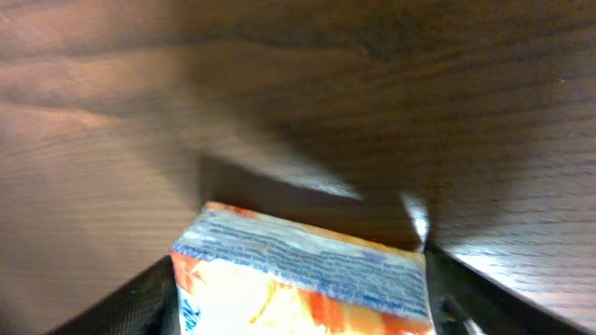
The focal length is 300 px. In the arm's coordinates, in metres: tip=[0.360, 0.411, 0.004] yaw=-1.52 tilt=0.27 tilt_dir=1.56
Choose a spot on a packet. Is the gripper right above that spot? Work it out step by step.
Packet: pixel (277, 277)
Going straight down, the gripper lands at: (294, 277)
Gap right in the image ≈ 0.001 m
Gap up in the image ≈ 0.014 m
Image right, in the arm's axes = (cos(yaw), sin(yaw)) = (cos(-1.52), sin(-1.52)) = (0.051, -0.999)
Image up, in the arm's axes = (-sin(yaw), cos(yaw)) = (0.999, 0.051)
Move = gap right × image right + gap up × image up = 0.001 × (0.051, -0.999) + 0.014 × (0.999, 0.051) = (0.014, 0.000) m
New position = tip + move = (0.360, 0.411) + (0.014, 0.000) = (0.374, 0.411) m
Length of the move = √(0.014² + 0.000²) = 0.014 m
Lined up (within 0.02 m)? 0.014 < 0.02, so yes
